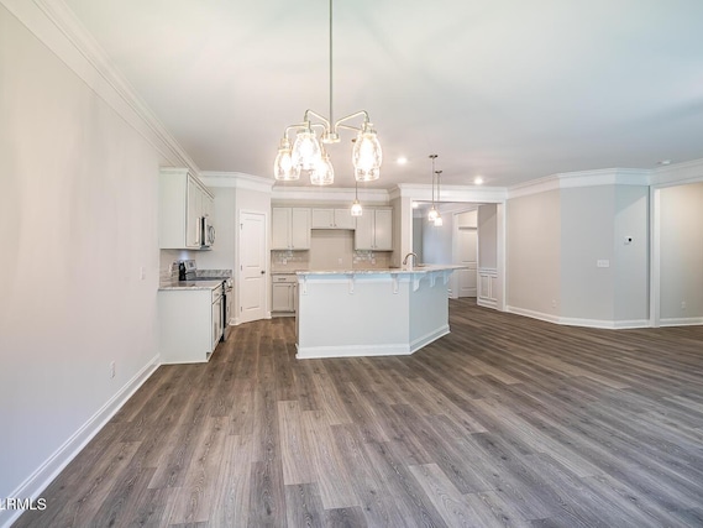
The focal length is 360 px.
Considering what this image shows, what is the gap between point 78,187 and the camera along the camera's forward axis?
2.36 m

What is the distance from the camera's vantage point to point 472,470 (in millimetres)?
2171

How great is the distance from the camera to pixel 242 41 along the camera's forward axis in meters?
2.42

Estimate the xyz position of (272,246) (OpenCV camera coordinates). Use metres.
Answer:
(-1.62, -0.35, 7.38)

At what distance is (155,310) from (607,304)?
6.93 m

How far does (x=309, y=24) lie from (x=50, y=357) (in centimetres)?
252

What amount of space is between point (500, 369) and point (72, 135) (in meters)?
4.38

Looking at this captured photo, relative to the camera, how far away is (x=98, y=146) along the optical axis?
2645 millimetres

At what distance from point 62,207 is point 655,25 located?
3.85 meters

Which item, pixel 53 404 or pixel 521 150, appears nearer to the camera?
pixel 53 404

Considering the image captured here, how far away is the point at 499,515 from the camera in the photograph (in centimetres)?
180

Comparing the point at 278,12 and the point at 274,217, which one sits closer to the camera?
the point at 278,12

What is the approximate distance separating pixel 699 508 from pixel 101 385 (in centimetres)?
374

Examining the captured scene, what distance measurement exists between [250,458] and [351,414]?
0.90 meters

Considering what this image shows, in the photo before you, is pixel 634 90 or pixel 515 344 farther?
pixel 515 344

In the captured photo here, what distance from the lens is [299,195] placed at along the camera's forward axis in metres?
7.57

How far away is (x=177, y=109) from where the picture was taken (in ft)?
11.6

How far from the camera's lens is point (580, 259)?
647cm

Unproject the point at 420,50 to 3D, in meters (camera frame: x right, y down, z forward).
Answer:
(0.48, -1.49, 2.54)

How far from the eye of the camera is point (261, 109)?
3.53m

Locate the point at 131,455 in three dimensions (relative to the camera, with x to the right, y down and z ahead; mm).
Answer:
(-1397, 1215, 2270)

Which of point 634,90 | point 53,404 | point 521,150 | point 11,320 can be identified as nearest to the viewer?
point 11,320

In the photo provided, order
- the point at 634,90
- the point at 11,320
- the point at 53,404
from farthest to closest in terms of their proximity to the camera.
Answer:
the point at 634,90
the point at 53,404
the point at 11,320
